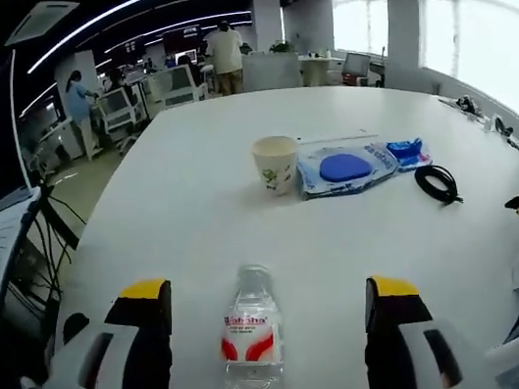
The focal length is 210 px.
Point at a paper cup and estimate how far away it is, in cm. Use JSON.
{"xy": [275, 163], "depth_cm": 29.6}
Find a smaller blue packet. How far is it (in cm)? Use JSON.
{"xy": [403, 150], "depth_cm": 39.2}
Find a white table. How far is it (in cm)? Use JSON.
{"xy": [193, 203], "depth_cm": 34.5}
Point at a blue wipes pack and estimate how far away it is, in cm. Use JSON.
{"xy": [343, 170], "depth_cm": 36.6}
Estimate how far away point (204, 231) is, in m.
0.29
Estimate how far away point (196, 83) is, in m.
2.13
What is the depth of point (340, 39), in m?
3.26
